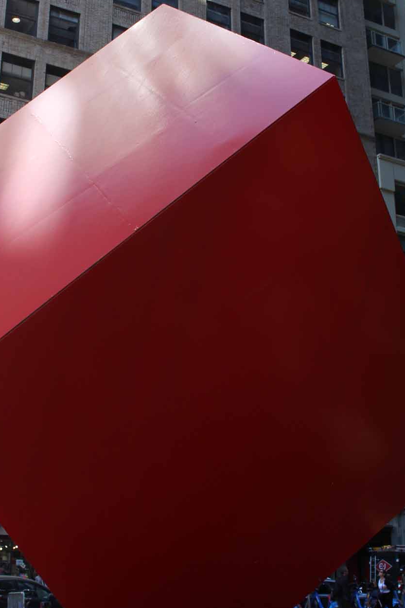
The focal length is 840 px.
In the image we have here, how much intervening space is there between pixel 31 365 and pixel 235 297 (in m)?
1.57

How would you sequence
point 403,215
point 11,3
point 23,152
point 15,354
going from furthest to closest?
point 403,215
point 11,3
point 23,152
point 15,354

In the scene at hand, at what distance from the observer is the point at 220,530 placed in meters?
6.87

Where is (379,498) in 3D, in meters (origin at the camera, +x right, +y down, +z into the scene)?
(1.67, 1.83, 8.03)

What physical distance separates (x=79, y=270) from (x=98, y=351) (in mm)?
617

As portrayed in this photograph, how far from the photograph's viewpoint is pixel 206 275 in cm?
612

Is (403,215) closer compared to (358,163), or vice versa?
(358,163)

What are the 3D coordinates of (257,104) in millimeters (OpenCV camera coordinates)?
(407, -1467, 6137)

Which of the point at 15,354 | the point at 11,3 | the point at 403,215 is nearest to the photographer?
the point at 15,354

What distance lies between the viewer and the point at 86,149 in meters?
6.49

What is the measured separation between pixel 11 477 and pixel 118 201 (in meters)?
2.15

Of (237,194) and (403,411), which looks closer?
(237,194)

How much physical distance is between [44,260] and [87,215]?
45 centimetres

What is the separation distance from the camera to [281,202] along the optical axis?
6177 millimetres

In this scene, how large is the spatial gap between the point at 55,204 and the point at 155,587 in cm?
315

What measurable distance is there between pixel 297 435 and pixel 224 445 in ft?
2.18

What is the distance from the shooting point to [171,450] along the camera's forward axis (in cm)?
638

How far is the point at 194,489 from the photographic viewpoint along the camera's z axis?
6.59m

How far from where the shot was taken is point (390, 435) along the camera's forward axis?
765 cm

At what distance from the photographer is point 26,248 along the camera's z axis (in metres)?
6.10

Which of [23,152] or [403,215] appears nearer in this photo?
[23,152]

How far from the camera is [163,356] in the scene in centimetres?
615

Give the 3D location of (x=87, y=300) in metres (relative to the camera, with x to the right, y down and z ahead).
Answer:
(-0.80, -0.03, 5.78)
